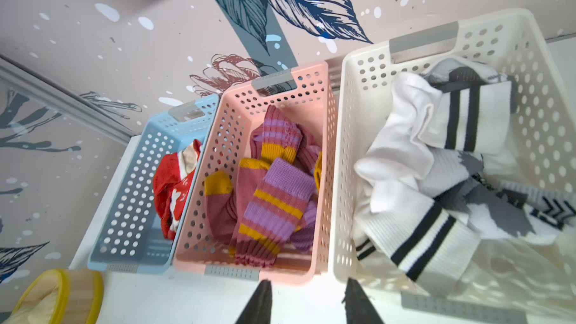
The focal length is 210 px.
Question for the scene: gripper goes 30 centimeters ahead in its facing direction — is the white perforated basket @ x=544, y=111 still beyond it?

No

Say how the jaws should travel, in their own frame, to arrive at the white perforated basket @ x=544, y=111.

The gripper should go 22.4 centimeters to the right, 4.2 centimeters up and 14.2 centimeters forward.

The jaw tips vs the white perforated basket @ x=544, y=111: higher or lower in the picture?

The jaw tips are lower in the picture.

